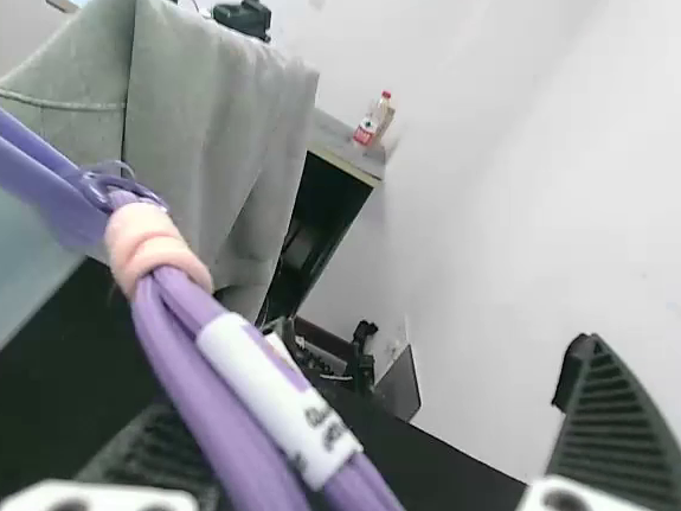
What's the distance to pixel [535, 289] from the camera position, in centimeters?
104.2
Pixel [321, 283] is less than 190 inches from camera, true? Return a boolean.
True
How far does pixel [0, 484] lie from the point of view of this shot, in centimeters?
31.1
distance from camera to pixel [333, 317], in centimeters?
219.4
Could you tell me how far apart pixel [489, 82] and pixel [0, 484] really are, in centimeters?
167.9
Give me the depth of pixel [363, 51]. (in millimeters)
1932
